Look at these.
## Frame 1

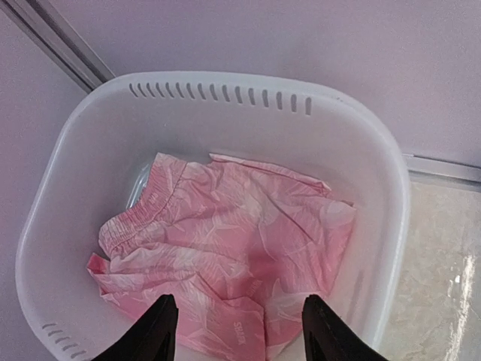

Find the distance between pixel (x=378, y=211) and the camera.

Approximately 17.1 centimetres.

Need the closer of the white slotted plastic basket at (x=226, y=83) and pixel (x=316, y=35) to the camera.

Pixel (x=316, y=35).

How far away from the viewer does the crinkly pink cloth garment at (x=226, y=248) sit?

Approximately 27.8 centimetres.

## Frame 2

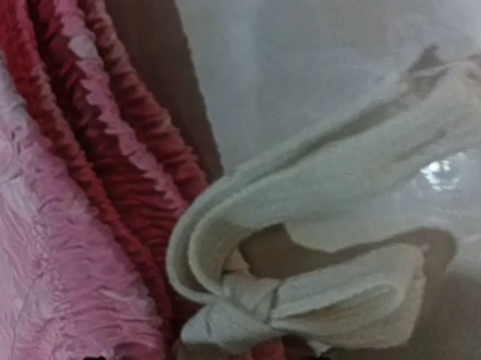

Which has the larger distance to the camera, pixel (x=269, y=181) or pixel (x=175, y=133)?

Pixel (x=175, y=133).

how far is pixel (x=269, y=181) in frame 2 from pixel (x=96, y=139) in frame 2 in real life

Approximately 4.3 centimetres.

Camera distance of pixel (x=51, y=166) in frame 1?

Approximately 23.2 centimetres.

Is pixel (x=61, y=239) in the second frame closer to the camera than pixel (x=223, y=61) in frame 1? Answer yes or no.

Yes.

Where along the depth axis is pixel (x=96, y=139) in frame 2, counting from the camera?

Approximately 10.2 centimetres.

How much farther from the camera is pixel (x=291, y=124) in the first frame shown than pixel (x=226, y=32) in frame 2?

11.0 centimetres.

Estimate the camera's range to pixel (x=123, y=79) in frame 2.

Approximately 10.6 centimetres.

